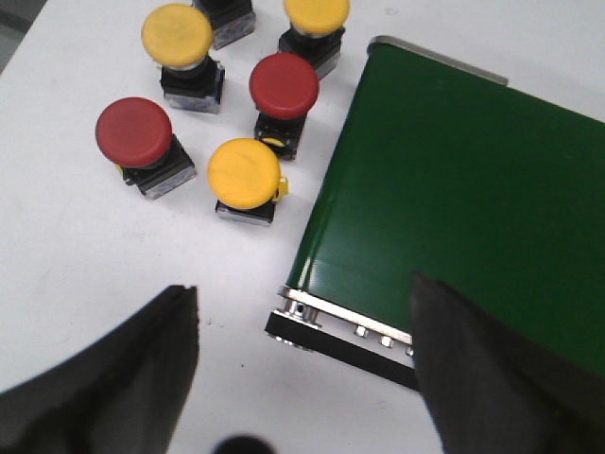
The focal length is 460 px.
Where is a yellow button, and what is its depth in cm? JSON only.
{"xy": [177, 35], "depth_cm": 25.7}
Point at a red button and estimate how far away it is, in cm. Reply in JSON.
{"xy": [133, 127], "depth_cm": 24.3}
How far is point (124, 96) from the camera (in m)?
0.327
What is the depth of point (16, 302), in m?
0.292
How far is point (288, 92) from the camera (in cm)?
25.4
